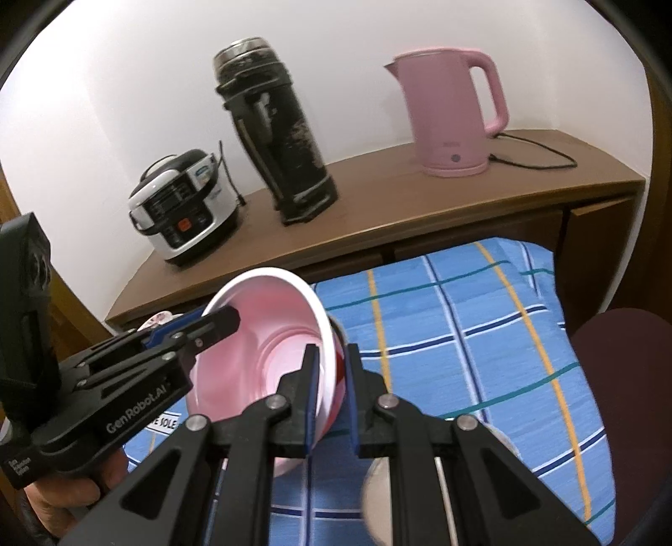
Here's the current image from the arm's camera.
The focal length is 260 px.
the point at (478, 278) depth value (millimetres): 269
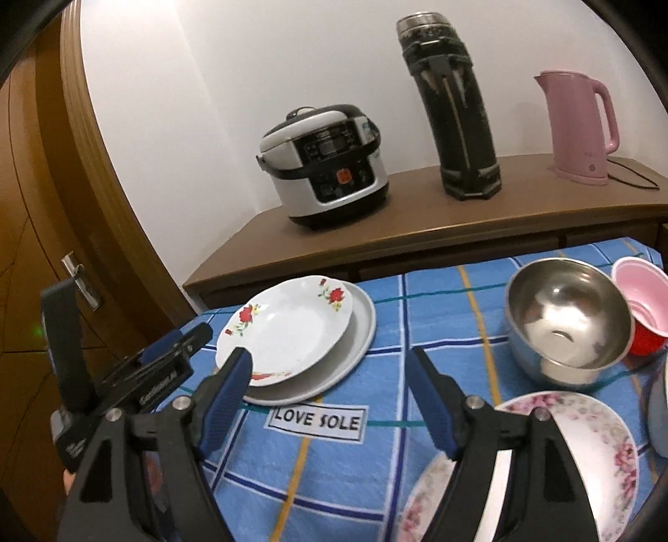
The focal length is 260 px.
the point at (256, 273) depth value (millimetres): 428
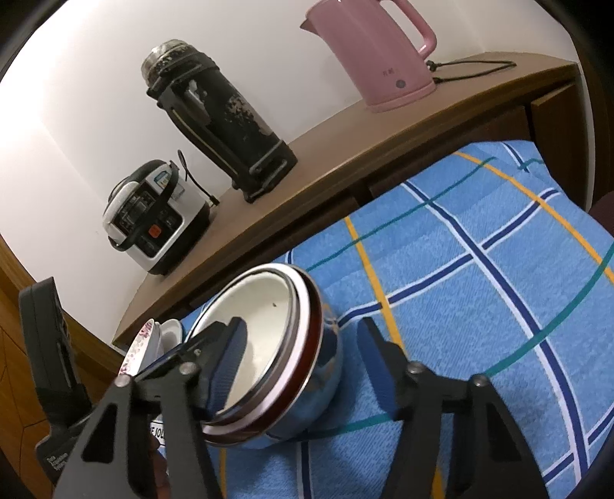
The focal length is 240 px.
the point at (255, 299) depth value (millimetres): 172
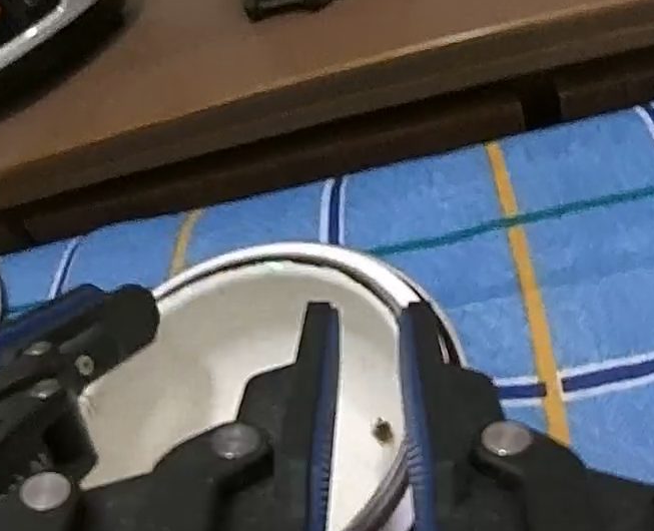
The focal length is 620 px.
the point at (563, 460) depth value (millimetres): 78
